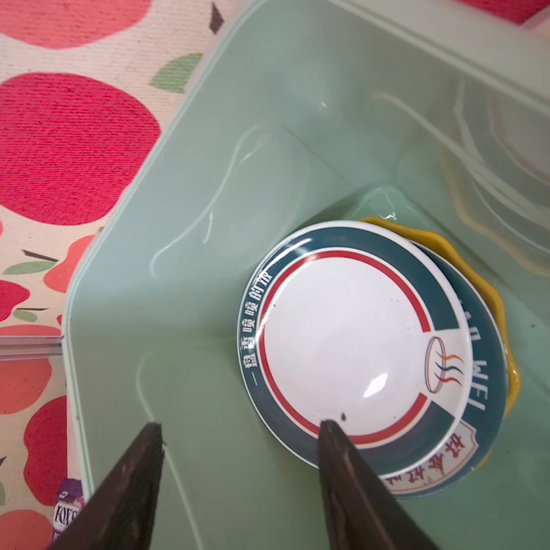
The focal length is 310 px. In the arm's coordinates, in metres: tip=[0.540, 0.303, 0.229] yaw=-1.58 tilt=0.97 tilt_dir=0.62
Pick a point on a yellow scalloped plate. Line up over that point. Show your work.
Yellow scalloped plate: pixel (431, 239)
Going straight down, the gripper lands at: (396, 385)
Gap right in the picture ≈ 0.038 m
Gap up in the picture ≈ 0.096 m
Picture right, in the arm's axes = (cos(yaw), sin(yaw)) = (cos(-1.58), sin(-1.58)) = (-0.009, -1.000)
Picture up, in the arm's axes = (-sin(yaw), cos(yaw)) = (1.000, -0.009)
Move = gap right · picture right + gap up · picture up = 0.038 · (-0.009, -1.000) + 0.096 · (1.000, -0.009) = (0.096, -0.039) m
Target = tip + move = (0.540, 0.303) + (0.096, -0.039) = (0.636, 0.264) m
Distance to move = √(0.096² + (-0.039)²) = 0.104 m
Lined up before moving (within 0.02 m)? 0.104 ≥ 0.02, so no
